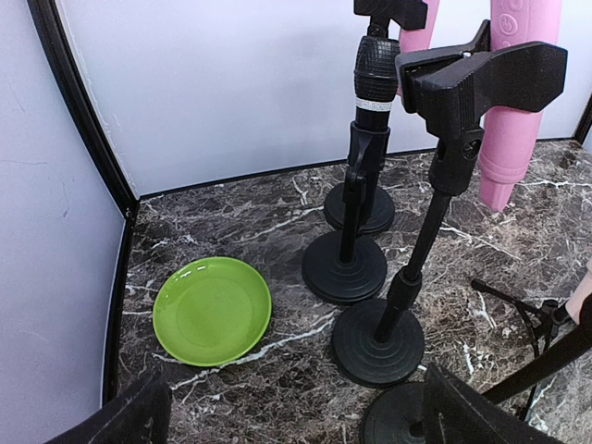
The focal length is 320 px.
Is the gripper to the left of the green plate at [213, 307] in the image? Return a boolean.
False

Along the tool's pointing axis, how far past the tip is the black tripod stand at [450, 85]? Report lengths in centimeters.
Around 4.6cm

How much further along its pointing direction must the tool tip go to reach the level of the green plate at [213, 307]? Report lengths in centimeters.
Around 24.2cm

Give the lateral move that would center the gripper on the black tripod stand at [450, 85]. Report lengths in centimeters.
Right: 5.6cm

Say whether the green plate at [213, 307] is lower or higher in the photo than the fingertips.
Higher

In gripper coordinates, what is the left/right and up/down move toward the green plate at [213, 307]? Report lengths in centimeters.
Left: 9.8cm; down: 16.3cm

